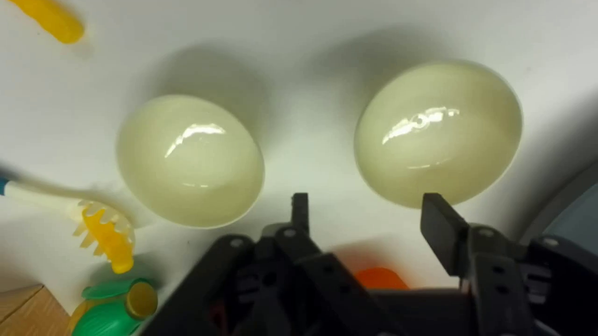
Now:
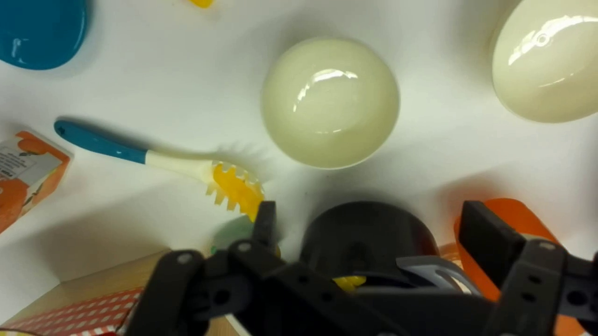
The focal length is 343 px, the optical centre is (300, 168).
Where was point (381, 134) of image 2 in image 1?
[249, 196]
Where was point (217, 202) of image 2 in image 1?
[83, 245]
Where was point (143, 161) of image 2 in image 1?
[2, 192]
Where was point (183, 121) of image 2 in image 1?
[49, 153]
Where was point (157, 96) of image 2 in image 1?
[19, 124]
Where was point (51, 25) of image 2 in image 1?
out of view
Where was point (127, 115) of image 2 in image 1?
out of view
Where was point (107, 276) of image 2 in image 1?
out of view
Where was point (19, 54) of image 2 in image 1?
out of view
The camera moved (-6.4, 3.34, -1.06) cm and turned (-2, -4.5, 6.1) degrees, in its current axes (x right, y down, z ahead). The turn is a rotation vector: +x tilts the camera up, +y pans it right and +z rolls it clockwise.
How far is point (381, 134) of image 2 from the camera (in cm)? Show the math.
Same point in image 1: (249, 196)
Lens distortion: small
With the camera's turn undone = (249, 196) rotated by (2, 4.5, -6.1) degrees = (279, 188)
Parallax in x = 279 - 381 = -102 px
Pixels from centre = 279 - 300 = -21 px
Depth = (focal length × move right - pixels from centre × move ahead) / parallax = (343 × (-6.4) - (-21) × (-1.06)) / (-102) = (-2195.2 - 22.26) / (-102) = -2217.46 / (-102) = 21.7 cm
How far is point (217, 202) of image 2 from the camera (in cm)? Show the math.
Same point in image 1: (83, 245)
Lens distortion: small
With the camera's turn undone = (83, 245) rotated by (2, 4.5, -6.1) degrees = (129, 249)
Parallax in x = 129 - 217 = -88 px
Pixels from centre = 129 - 300 = -171 px
Depth = (focal length × move right - pixels from centre × move ahead) / parallax = (343 × (-6.4) - (-171) × (-1.06)) / (-88) = (-2195.2 - 181.26) / (-88) = -2376.46 / (-88) = 27.0 cm
